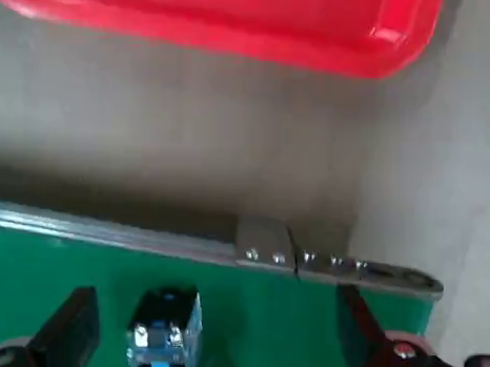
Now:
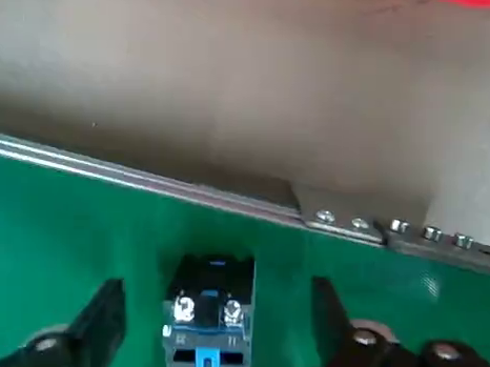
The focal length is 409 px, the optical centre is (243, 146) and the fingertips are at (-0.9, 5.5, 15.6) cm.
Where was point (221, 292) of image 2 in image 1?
[167, 322]
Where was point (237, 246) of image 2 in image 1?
[185, 281]
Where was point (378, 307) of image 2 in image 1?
[295, 323]
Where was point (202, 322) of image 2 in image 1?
[154, 344]
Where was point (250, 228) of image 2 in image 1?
[194, 268]
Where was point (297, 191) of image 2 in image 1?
[238, 229]
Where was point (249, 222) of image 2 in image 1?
[193, 263]
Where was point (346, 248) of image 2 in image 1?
[267, 279]
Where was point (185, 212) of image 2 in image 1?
[143, 258]
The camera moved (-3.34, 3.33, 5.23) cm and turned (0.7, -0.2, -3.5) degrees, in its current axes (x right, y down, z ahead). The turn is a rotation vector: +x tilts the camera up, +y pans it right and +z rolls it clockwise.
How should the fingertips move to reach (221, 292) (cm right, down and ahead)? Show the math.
Same point in image 1: (167, 322)
Lens distortion: small
With the camera's turn undone = (167, 322) rotated by (-0.7, 0.2, 3.5) degrees = (157, 323)
Parallax in x = 157 - 221 = -64 px
Pixels from centre = 157 - 243 = -86 px
Depth = (focal length × move right - pixels from centre × move ahead) / parallax = (409 × (-3.34) - (-86) × 5.23) / (-64) = (-1366.06 - (-449.78)) / (-64) = -916.28 / (-64) = 14.3 cm
Right of the camera = (x - centre x) × depth / focal length = (221 - 243) × 14.3 / 409 = -0.8 cm
Down from the camera = (y - centre y) × depth / focal length = (292 - 146) × 14.3 / 409 = 5.1 cm
From the fingertips = (right, down, depth) - fingertips = (-0.8, 5.1, 14.3) - (-0.9, 5.5, 15.6) = (0.1, -0.4, -1.3) cm
Between the fingers? yes
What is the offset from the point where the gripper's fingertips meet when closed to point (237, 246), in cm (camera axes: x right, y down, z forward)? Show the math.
Same point in image 1: (185, 281)
Lens distortion: small
With the camera's turn undone = (185, 281) rotated by (-0.7, 0.2, 3.5) degrees = (178, 283)
Parallax in x = 178 - 237 = -59 px
Pixels from centre = 178 - 243 = -65 px
Depth = (focal length × move right - pixels from centre × move ahead) / parallax = (409 × (-3.34) - (-65) × 5.23) / (-59) = (-1366.06 - (-339.95)) / (-59) = -1026.11 / (-59) = 17.4 cm
Right of the camera = (x - centre x) × depth / focal length = (237 - 243) × 17.4 / 409 = -0.3 cm
Down from the camera = (y - centre y) × depth / focal length = (246 - 146) × 17.4 / 409 = 4.3 cm
From the fingertips = (right, down, depth) - fingertips = (-0.3, 4.3, 17.4) - (-0.9, 5.5, 15.6) = (0.6, -1.2, 1.8) cm
Between the fingers? no
